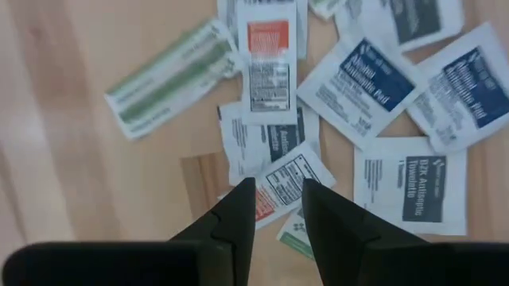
What is the depth gap between the gripper fingertips and the white packet @ [458, 112], along the approach direction only in mm? A rough figure will do. Spell it out.

Twenty-nine millimetres.

sideways move needed to align with the white packet @ [458, 112] in mm? A rough figure will do. Spell it out.

Ninety-one millimetres right.

Seen from my wrist camera, is the white packet @ [458, 112] above or below my line, and how far in mm? A rough figure will do. Spell it out.

Twenty-six millimetres up.

